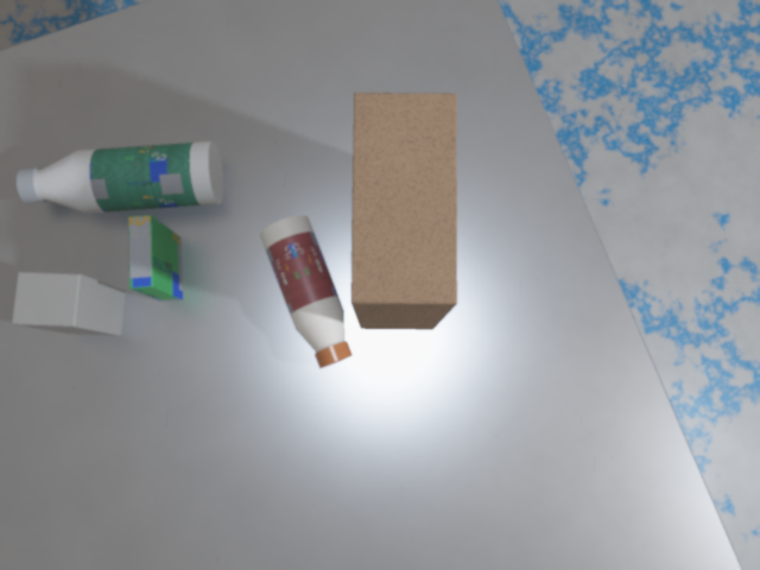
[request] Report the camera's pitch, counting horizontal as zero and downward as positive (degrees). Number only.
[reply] 81
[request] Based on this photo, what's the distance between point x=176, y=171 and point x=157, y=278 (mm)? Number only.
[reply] 91
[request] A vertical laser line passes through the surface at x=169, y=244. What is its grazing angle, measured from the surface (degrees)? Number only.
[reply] 0
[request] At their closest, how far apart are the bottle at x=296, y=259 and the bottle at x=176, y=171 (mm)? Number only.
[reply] 46
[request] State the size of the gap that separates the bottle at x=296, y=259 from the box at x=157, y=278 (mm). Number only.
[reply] 73
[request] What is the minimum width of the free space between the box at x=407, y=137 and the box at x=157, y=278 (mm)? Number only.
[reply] 154
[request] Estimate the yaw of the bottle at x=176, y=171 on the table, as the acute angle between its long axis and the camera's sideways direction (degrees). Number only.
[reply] 4
